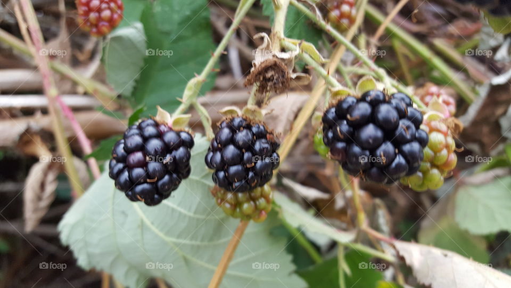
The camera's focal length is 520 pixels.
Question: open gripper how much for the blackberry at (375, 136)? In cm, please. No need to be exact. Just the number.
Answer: 2

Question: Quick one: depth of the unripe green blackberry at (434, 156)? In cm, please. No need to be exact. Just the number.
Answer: 12

